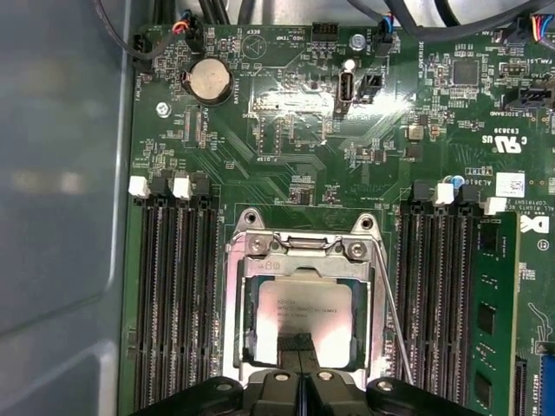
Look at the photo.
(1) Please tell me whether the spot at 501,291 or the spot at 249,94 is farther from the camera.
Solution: the spot at 249,94
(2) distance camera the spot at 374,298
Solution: roughly 16.1 cm
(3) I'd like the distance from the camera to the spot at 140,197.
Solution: roughly 15.7 cm
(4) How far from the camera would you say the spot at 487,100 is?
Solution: roughly 16.2 cm
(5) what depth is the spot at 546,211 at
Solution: roughly 15.9 cm
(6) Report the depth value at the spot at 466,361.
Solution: roughly 15.6 cm
